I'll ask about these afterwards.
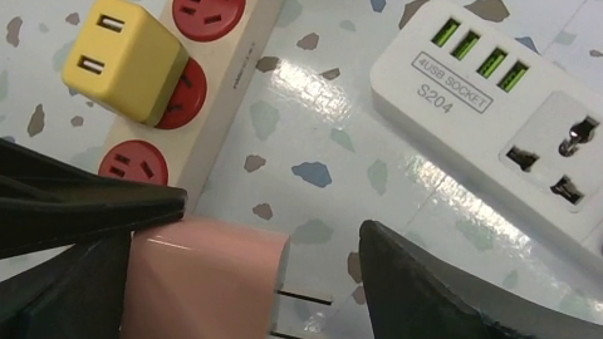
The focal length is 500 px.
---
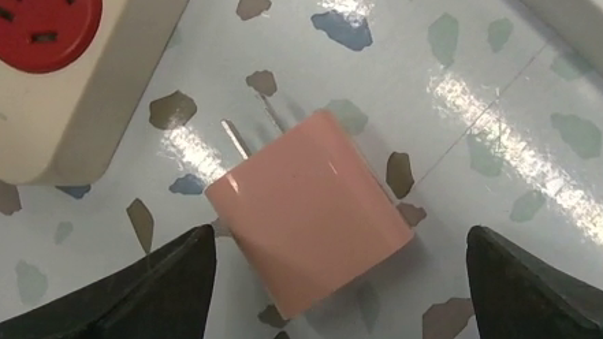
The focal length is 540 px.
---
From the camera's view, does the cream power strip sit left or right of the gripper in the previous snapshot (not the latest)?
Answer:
Right.
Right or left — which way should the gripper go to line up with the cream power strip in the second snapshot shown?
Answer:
Left.
